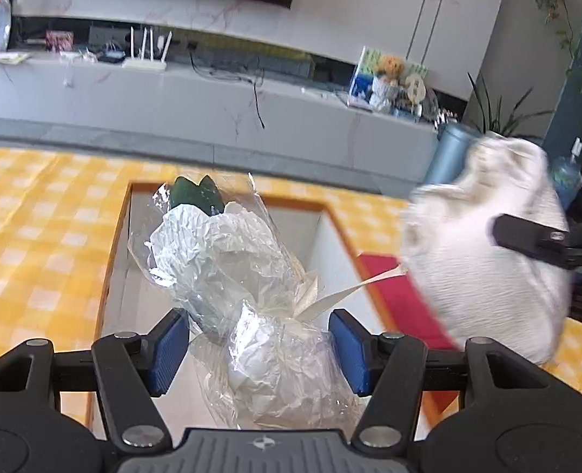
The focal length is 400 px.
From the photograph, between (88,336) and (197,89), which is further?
(197,89)

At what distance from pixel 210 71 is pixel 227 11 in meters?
0.29

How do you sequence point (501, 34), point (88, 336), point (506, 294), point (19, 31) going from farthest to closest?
point (501, 34) > point (19, 31) > point (88, 336) > point (506, 294)

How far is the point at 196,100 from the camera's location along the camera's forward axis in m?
1.56

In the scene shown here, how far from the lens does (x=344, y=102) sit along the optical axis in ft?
5.76

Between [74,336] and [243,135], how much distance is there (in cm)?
146.3

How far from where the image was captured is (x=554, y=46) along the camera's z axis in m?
1.83

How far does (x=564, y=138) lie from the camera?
217.3 cm

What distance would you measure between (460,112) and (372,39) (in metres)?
0.67

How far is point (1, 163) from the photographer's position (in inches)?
20.00

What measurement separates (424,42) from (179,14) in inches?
46.66

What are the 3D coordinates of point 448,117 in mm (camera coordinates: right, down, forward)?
(808, -593, 1879)

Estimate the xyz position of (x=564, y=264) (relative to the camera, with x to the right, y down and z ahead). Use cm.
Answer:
(13.9, 1.5, 17.0)

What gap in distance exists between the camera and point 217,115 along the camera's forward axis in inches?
63.56

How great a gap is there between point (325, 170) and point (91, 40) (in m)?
1.24

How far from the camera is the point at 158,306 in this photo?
15.00 inches

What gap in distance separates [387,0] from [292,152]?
876 millimetres

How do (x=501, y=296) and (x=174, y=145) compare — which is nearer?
(x=501, y=296)

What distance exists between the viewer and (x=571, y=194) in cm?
211.5

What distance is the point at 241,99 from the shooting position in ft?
5.22

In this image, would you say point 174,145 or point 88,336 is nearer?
point 88,336

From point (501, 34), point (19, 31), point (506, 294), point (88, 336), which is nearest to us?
point (506, 294)

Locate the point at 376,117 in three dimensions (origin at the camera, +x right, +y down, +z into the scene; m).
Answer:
(0.390, -0.528, 1.731)
